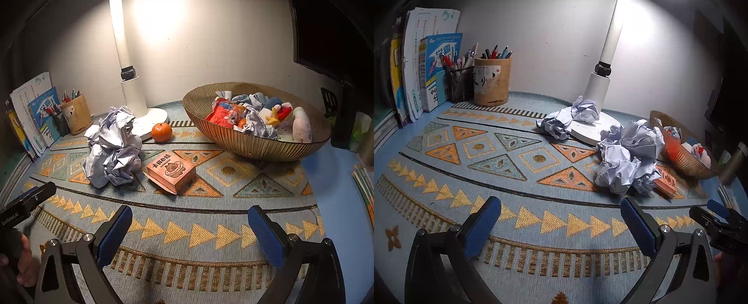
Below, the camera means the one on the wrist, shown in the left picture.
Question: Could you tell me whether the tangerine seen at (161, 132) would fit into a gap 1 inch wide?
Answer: No

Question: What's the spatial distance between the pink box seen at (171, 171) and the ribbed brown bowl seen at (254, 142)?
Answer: 4.0 inches

